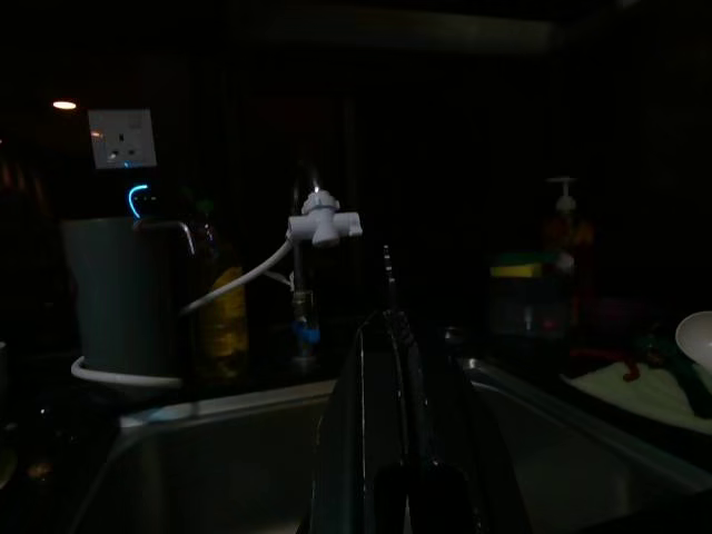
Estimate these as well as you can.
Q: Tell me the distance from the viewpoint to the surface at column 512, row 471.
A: approx. 69 mm
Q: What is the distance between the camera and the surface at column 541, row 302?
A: approx. 734 mm
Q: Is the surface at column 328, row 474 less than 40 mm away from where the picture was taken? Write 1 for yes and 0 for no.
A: 0
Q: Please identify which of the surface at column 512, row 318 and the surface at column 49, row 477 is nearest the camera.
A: the surface at column 49, row 477
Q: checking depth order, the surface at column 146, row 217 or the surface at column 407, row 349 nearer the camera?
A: the surface at column 407, row 349
